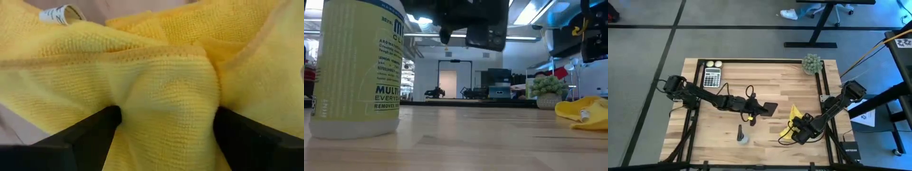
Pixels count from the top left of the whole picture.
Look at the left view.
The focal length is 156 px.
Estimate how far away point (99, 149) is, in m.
0.077
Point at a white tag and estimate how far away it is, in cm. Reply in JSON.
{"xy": [61, 13], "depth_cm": 8.7}
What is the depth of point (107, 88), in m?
0.093
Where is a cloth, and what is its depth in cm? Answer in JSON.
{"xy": [166, 109], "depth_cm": 8.4}
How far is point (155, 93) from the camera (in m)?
0.083
